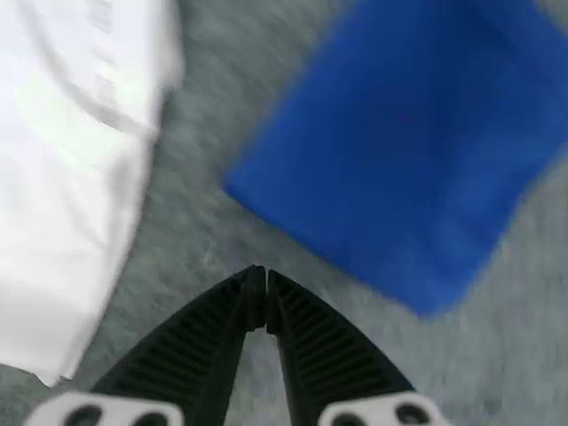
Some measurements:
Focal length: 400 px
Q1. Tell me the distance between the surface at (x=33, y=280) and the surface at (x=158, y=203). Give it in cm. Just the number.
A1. 7.8

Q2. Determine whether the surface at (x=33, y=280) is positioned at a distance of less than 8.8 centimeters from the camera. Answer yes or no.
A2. no

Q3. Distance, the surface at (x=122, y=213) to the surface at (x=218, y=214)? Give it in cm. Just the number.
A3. 5.0

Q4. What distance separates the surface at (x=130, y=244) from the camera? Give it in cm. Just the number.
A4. 21.8

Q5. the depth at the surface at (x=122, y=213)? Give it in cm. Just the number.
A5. 21.4

